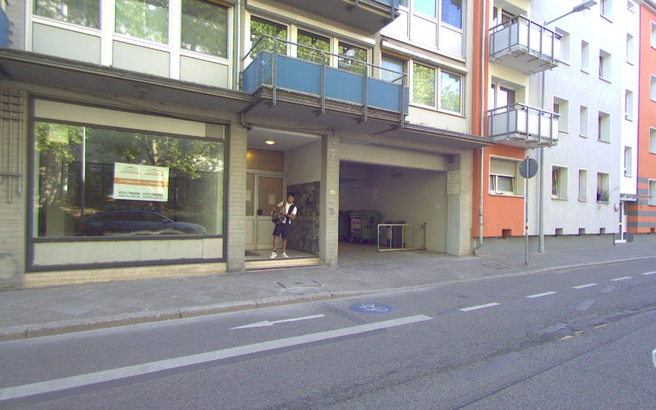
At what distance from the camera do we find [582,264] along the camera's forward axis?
11.1 m

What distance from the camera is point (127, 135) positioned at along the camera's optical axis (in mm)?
7729

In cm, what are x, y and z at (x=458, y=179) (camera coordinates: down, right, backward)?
(-82, 444, -1216)

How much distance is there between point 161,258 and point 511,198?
1201 centimetres

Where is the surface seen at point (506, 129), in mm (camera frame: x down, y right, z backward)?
(-2401, 5871, -11822)

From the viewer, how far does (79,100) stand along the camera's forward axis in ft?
22.2

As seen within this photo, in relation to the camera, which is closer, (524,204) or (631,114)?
(524,204)

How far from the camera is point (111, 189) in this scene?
23.3ft

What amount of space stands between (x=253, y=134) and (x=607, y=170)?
17.3 metres

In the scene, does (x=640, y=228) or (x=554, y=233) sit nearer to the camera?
(x=554, y=233)

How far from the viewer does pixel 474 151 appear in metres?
12.3

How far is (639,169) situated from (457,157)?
14.2m

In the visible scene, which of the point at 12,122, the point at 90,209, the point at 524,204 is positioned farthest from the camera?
the point at 90,209

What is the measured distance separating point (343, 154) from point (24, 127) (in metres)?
7.13

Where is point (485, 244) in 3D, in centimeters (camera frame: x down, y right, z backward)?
(137, 572, -1293)

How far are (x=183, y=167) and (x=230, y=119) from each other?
6004 mm

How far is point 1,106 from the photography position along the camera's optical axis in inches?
238

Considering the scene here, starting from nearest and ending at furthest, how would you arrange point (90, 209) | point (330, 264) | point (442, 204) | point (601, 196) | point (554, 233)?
1. point (330, 264)
2. point (442, 204)
3. point (554, 233)
4. point (601, 196)
5. point (90, 209)

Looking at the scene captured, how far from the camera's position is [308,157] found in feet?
33.2

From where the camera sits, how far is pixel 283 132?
366 inches

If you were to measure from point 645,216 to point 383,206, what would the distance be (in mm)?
15503

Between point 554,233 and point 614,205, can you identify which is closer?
point 554,233

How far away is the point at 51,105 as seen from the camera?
6538 millimetres
